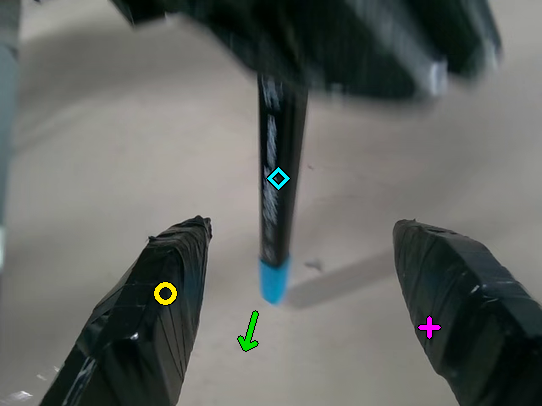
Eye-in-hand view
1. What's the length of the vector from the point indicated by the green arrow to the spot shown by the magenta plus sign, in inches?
3.7
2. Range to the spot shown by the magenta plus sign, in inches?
3.0
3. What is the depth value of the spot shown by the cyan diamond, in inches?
3.8
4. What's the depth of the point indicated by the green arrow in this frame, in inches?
5.9
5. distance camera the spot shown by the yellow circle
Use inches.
2.6
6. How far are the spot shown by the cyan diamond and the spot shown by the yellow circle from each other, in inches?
1.8
